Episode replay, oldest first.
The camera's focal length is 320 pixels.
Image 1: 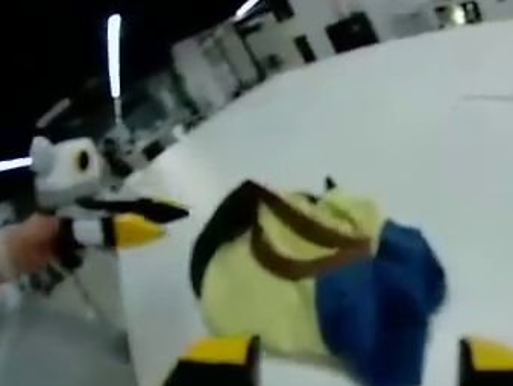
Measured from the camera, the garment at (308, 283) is 22.6 centimeters away.
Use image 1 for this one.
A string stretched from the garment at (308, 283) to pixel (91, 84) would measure 589.6 centimeters.
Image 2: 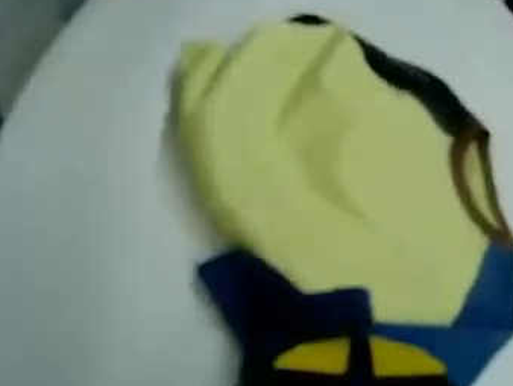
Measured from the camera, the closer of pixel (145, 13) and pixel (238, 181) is pixel (238, 181).
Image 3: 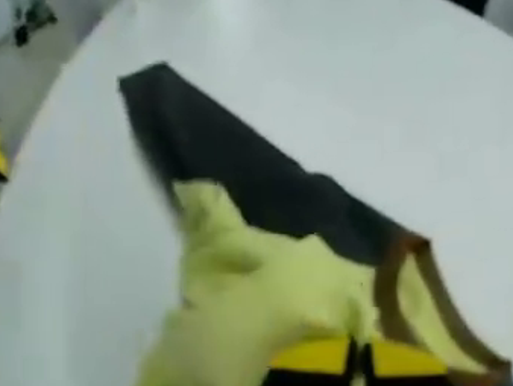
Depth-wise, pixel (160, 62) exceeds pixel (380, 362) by 40.3 centimeters.
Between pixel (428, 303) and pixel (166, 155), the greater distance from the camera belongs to pixel (166, 155).
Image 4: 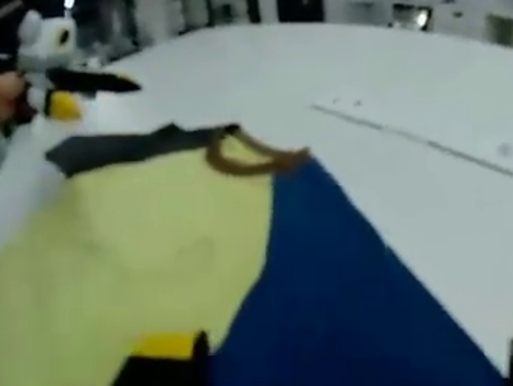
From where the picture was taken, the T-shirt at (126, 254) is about 25.4 centimeters away.
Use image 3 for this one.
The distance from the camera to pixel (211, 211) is 22.9 centimeters.
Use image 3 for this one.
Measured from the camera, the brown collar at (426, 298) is 19.8 centimeters away.
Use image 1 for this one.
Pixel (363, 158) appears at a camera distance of 40.4 centimeters.
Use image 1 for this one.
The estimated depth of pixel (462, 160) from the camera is 27.9 centimeters.
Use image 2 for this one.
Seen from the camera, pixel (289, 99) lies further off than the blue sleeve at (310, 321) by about 7.3 centimeters.
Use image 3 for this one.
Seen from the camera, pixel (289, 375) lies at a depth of 8.4 centimeters.
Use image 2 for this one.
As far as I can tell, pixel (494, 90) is 37.7 centimeters from the camera.
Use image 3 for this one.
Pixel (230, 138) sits 34.0 centimeters from the camera.
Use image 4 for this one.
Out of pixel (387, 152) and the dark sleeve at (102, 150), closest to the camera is pixel (387, 152).
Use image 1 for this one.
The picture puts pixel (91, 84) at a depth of 488.8 centimeters.
